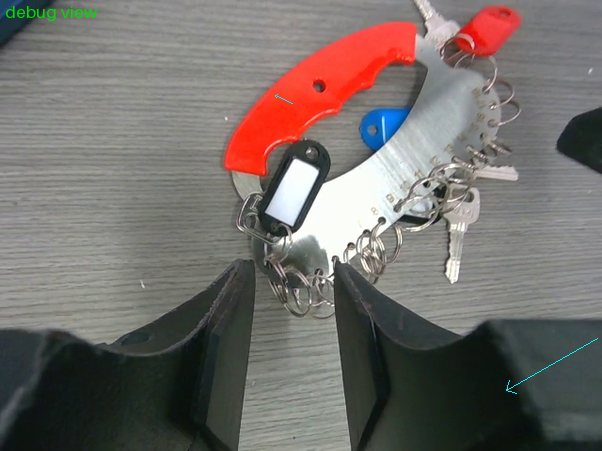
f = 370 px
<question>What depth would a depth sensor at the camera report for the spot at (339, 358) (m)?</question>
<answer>~0.183 m</answer>
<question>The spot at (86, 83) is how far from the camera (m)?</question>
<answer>~0.160 m</answer>
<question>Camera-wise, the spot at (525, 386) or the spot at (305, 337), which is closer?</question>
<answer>the spot at (525, 386)</answer>
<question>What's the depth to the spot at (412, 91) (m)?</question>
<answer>~0.194 m</answer>
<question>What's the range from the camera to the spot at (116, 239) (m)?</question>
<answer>~0.162 m</answer>
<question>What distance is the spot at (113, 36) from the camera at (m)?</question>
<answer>~0.163 m</answer>
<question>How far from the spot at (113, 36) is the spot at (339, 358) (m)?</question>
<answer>~0.183 m</answer>
